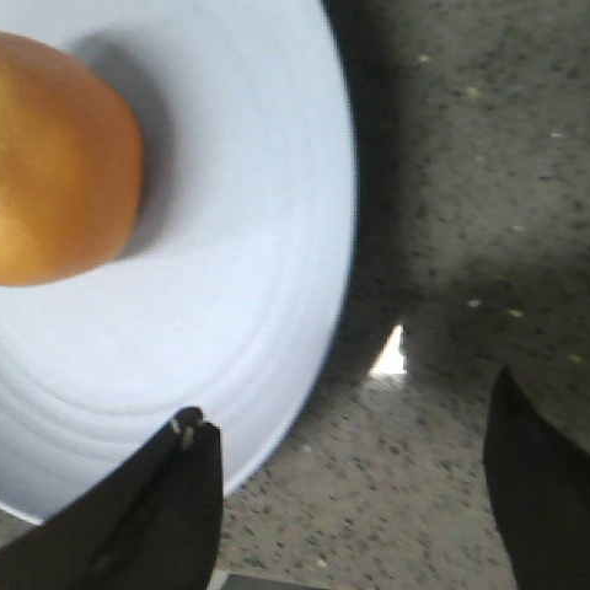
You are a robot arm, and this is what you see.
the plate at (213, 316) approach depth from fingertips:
86 mm
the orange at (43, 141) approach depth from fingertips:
65 mm
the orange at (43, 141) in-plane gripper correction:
81 mm to the left; 49 mm up
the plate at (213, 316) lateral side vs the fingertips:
Left
